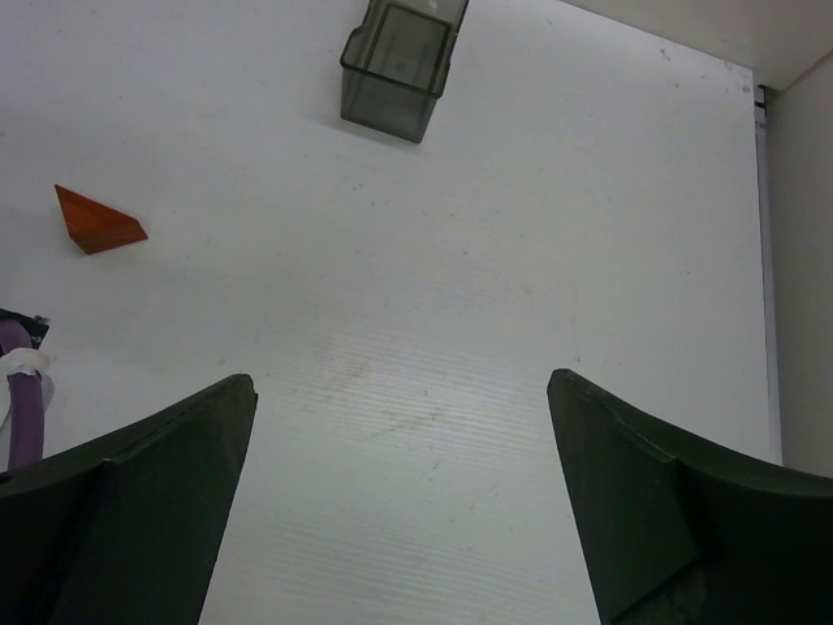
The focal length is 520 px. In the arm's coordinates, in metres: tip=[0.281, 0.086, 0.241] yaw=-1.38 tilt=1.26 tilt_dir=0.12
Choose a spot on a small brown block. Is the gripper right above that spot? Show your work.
Small brown block: at (99, 228)
Where the gripper would land: (348, 461)
Gap right in the picture: about -0.171 m
Gap up in the picture: about 0.143 m
Picture right, in the arm's axes = (cos(yaw), sin(yaw)) = (cos(-1.38), sin(-1.38)) = (0.190, -0.982)
Picture up, in the arm's axes = (-sin(yaw), cos(yaw)) = (0.982, 0.190)
Move = gap right * picture right + gap up * picture up = -0.171 * (0.190, -0.982) + 0.143 * (0.982, 0.190) = (0.108, 0.195) m
New position = tip + move = (0.281, 0.086) + (0.108, 0.195) = (0.389, 0.281) m
Length of the move = sqrt(0.108^2 + 0.195^2) = 0.223 m
Lined up (within 0.02 m)? 0.223 >= 0.02, so no
